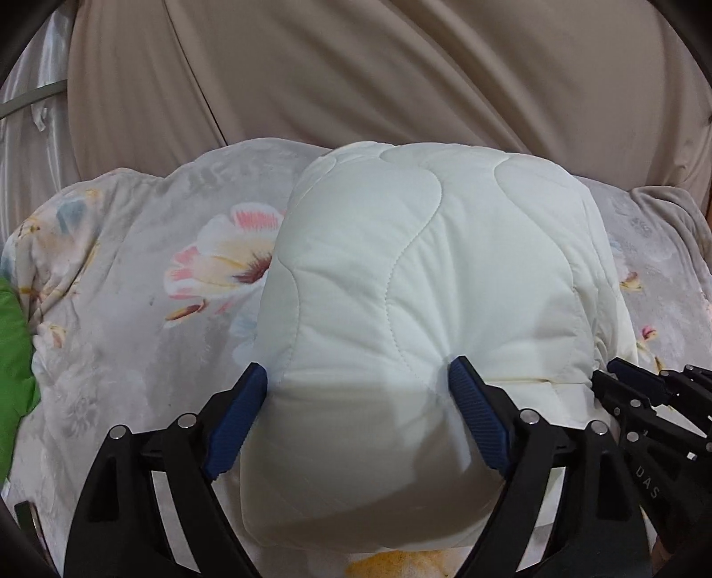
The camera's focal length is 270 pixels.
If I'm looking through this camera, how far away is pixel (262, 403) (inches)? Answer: 4.0
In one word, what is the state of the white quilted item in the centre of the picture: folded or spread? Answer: Folded
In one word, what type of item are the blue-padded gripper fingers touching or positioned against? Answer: Jacket
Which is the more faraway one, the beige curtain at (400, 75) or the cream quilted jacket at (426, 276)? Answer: beige curtain
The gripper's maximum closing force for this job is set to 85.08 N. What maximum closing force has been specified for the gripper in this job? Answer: 85.08 N
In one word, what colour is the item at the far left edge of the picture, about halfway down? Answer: Green
